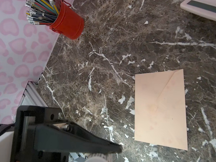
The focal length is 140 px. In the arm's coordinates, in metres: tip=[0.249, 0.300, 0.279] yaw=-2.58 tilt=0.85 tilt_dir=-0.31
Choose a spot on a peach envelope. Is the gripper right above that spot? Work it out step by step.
Peach envelope: pixel (160, 107)
Spot straight below the gripper: (93, 160)
Error right in the picture ≈ -0.003 m
Error up in the picture ≈ 0.025 m
Picture right, in the arm's axes = (cos(yaw), sin(yaw)) = (cos(-2.58), sin(-2.58)) = (-0.846, -0.533)
Picture up, in the arm's axes = (-sin(yaw), cos(yaw)) = (0.533, -0.846)
Move = error right × picture right + error up × picture up = -0.003 × (-0.846, -0.533) + 0.025 × (0.533, -0.846) = (0.016, -0.020) m
Target = tip + move = (0.249, 0.300) + (0.016, -0.020) = (0.265, 0.280) m
Length of the move = √(0.016² + (-0.020)²) = 0.026 m
Lined up (within 0.02 m)? 0.026 ≥ 0.02, so no
